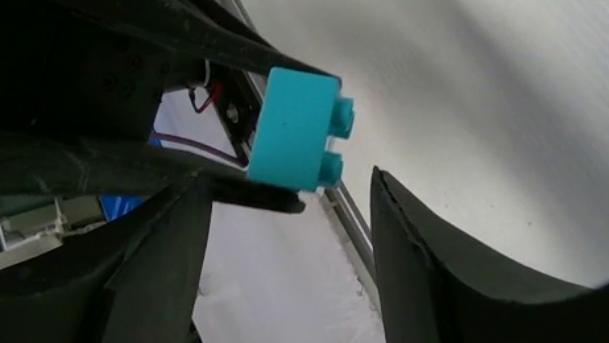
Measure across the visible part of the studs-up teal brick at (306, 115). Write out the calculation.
True size ≈ 3.2 cm
Opposite edges: (291, 189), (316, 74)
Apparent size = √((316 − 291)² + (189 − 74)²) = 118 px
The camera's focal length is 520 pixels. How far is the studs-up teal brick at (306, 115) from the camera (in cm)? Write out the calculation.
Depth = focal length × true size ÷ apparent size = 520 × 3.2 ÷ 118 = 14.1 cm
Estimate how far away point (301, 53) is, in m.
0.411
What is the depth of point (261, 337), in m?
0.644
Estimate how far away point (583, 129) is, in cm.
22.6
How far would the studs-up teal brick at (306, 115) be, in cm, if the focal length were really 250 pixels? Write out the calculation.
Depth = focal length × true size ÷ apparent size = 250 × 3.2 ÷ 118 = 6.8 cm
